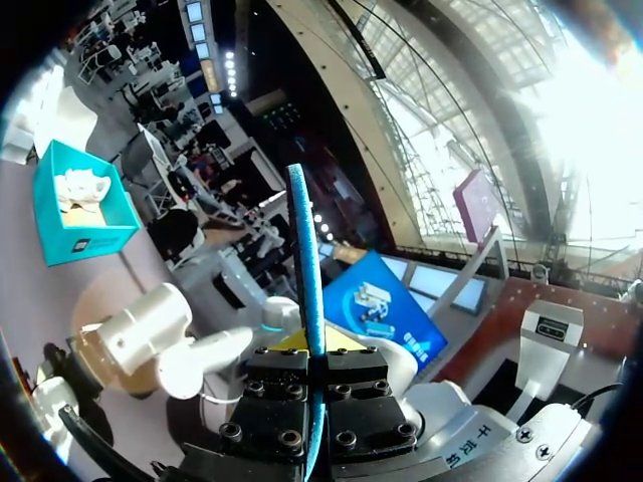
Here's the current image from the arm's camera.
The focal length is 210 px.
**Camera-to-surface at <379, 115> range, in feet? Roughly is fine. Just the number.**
14

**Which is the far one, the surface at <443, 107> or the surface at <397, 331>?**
surface at <443, 107>

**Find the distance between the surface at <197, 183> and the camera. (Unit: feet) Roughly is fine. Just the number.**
9

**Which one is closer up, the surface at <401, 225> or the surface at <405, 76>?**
surface at <405, 76>

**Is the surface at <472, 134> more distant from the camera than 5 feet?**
yes

